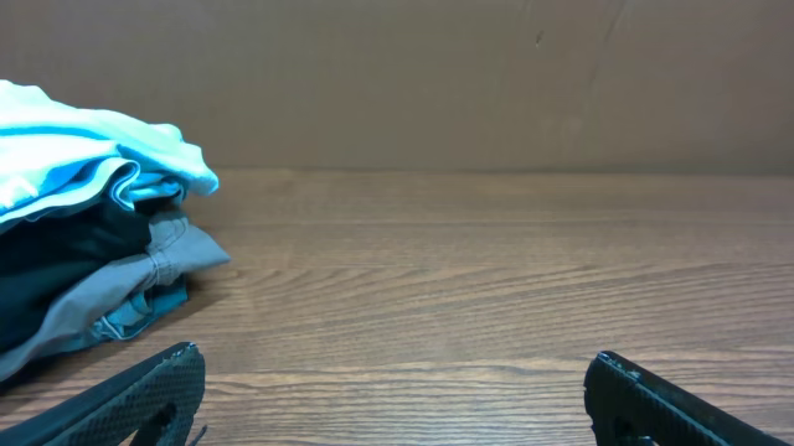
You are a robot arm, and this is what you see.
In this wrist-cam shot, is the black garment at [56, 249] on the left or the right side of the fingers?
Left.
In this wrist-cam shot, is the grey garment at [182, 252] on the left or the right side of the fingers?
Left.
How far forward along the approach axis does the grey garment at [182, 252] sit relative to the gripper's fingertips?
Approximately 196mm.
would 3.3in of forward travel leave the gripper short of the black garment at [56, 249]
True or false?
True.
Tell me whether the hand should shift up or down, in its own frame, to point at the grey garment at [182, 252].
Down.
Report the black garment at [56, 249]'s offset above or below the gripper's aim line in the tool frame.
53mm down.
